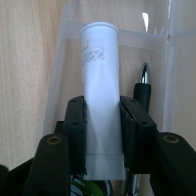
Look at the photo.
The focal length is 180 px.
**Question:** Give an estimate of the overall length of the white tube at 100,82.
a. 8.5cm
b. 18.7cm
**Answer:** a

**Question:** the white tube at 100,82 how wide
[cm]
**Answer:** 1.8cm

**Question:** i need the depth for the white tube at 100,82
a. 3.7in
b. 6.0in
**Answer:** a

